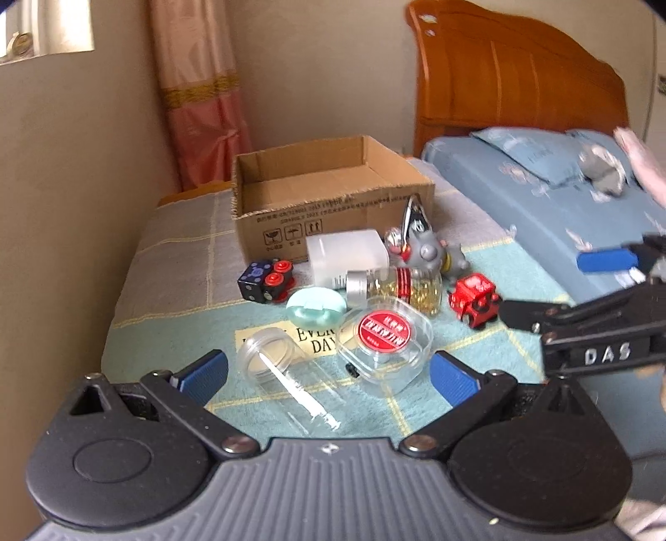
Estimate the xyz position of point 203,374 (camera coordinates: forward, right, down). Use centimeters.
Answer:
(10.9, -4.9, 3.7)

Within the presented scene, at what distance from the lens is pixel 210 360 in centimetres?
11.8

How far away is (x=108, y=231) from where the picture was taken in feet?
1.393

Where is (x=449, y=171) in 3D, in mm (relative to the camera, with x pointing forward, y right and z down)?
(973, 416, -374)

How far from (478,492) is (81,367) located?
1.412 feet

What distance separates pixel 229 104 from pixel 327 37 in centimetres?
52.2

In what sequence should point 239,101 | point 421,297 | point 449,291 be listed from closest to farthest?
point 421,297, point 449,291, point 239,101

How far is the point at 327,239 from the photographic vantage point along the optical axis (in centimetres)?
34.2

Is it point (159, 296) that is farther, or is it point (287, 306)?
point (159, 296)

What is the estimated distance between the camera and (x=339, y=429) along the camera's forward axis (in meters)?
0.225

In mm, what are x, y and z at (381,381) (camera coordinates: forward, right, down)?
(234, 41, 81)

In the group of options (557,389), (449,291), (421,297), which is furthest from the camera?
(449,291)

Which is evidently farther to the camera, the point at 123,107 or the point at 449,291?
the point at 123,107

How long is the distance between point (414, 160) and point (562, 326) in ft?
1.928

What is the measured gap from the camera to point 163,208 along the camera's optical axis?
1.695 feet

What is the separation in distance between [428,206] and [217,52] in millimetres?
712

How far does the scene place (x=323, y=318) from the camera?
0.956ft

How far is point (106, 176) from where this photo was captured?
42.0cm

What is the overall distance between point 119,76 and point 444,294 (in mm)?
731

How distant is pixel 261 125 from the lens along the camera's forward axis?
109.6 cm

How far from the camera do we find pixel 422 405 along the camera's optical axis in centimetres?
23.5

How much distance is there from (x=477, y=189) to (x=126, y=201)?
0.926 meters
